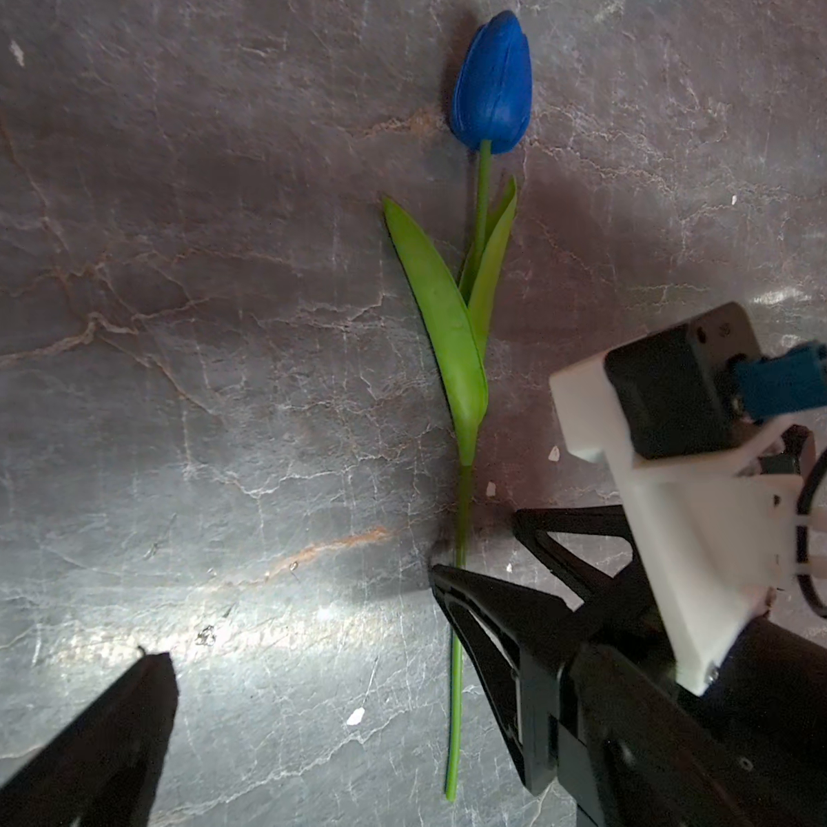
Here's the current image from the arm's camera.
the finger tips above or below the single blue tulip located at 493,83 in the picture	below
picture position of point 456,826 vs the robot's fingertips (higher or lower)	lower
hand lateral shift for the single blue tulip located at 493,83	4.8 cm right
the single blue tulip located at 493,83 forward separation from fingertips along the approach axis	16.5 cm
